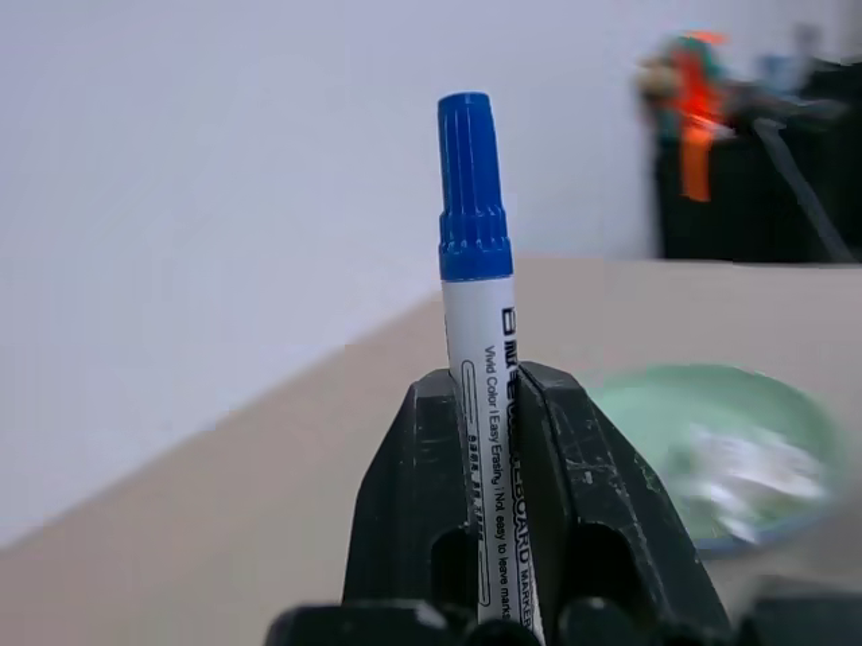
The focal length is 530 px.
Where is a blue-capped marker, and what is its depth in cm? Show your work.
Location: (474, 236)
Opposite edges: (450, 367), (516, 362)
Size in the image = sqrt((516 - 450)^2 + (367 - 362)^2) = 66 px
True size: about 1.1 cm
Depth = focal length * true size / size in the image = 530 * 1.1 / 66 = 8.8 cm
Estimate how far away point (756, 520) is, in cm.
30.6
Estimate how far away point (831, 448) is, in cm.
33.6
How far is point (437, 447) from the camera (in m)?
0.071
